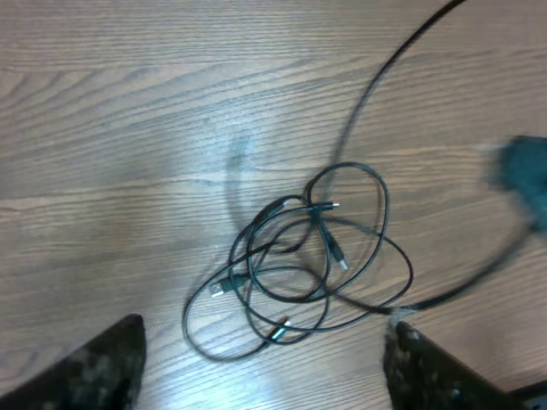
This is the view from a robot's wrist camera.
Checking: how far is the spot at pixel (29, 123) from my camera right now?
roughly 370 mm
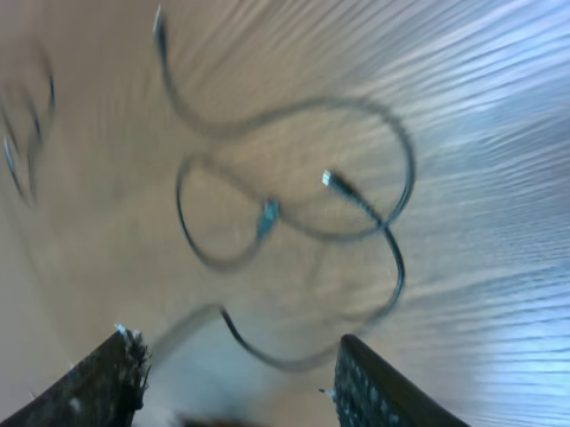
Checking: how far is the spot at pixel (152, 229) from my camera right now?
roughly 525 mm
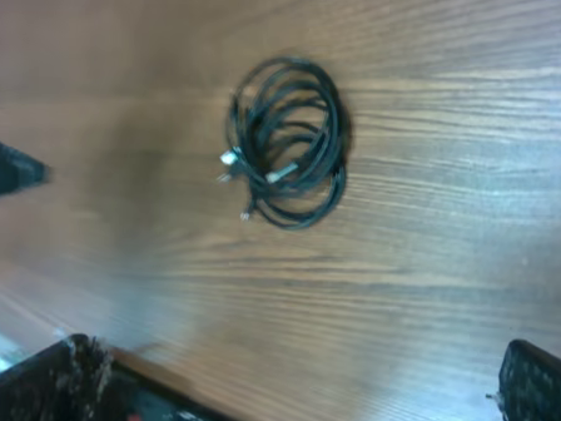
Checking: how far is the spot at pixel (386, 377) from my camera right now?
roughly 358 mm
